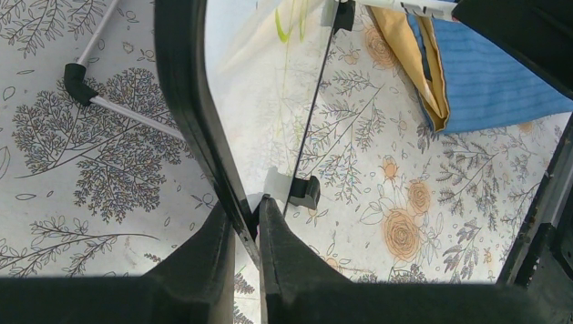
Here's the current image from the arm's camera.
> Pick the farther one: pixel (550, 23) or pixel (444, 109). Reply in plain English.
Pixel (444, 109) sits farther back.
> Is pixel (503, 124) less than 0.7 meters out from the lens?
yes
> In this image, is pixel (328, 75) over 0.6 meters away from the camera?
no
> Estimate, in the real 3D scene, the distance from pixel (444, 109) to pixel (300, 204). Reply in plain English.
0.182 meters or so.
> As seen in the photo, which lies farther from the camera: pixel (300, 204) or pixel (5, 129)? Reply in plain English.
That would be pixel (300, 204).
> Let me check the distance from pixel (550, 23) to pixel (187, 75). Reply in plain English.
roughly 0.219 meters
